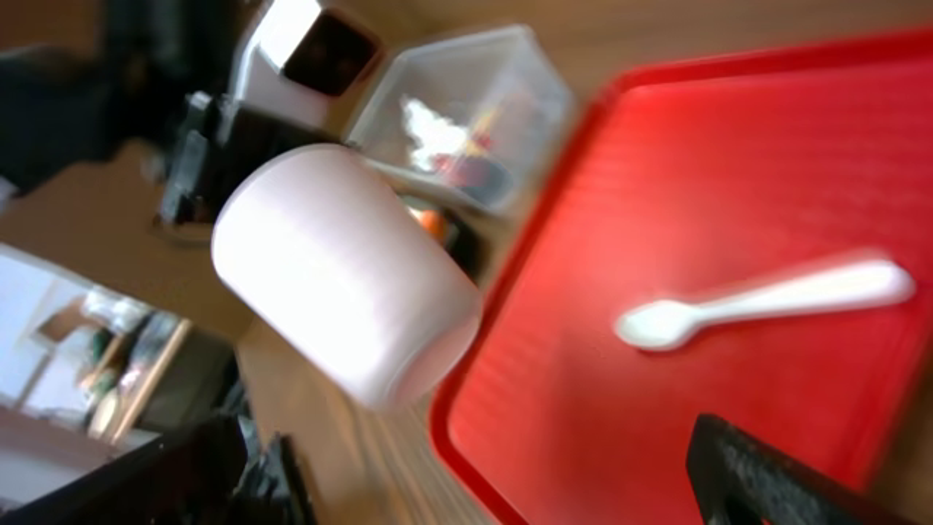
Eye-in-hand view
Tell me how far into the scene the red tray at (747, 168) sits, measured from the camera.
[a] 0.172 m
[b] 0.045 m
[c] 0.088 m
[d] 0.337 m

d

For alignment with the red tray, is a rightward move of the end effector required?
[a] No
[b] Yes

b

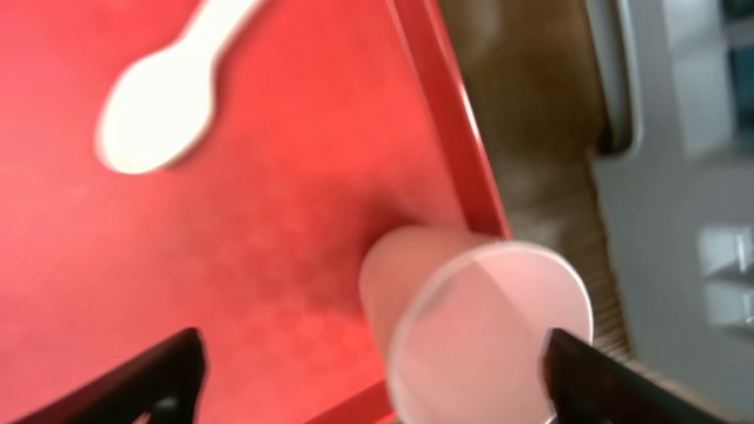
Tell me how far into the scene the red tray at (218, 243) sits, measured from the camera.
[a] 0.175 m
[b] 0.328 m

a

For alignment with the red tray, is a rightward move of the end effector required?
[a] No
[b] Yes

a

